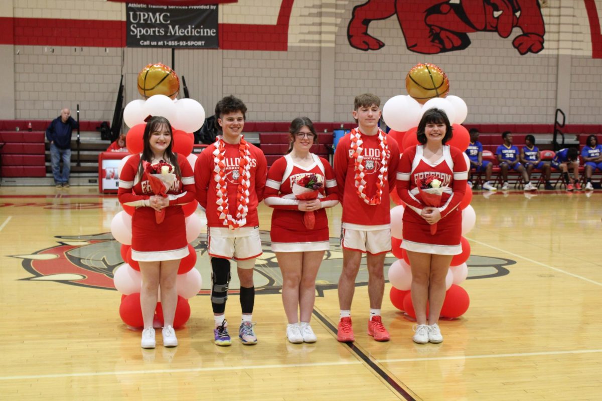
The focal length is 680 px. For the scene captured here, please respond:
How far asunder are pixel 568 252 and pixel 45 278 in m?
5.39

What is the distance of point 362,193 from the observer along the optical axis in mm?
4191

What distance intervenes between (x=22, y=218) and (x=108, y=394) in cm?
698

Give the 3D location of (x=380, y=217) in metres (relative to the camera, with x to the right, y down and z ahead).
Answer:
(0.49, 0.10, 4.25)

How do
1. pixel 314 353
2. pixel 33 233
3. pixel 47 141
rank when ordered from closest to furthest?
pixel 314 353, pixel 33 233, pixel 47 141

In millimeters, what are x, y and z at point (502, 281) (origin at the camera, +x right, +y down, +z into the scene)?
(1802, 730, 6090)

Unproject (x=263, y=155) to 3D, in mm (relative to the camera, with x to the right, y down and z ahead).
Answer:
(-243, -288, 4359)

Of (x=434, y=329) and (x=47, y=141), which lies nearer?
(x=434, y=329)

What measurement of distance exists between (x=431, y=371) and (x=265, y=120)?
12.2 m

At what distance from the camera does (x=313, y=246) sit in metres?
4.19

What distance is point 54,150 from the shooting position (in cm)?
1400

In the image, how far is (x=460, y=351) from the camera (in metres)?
4.14

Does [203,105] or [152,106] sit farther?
[203,105]

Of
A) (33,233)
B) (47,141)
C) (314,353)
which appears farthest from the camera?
(47,141)

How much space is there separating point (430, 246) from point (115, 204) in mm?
8056

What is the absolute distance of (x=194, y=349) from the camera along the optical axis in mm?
4125

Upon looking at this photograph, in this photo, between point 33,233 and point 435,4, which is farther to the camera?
point 435,4

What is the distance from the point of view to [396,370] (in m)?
3.76

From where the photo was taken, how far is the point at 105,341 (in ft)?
14.0

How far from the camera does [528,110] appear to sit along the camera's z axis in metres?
16.5

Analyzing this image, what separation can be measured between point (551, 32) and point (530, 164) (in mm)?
3787

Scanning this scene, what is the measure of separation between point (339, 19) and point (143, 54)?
4481 millimetres

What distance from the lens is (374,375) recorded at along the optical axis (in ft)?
12.1
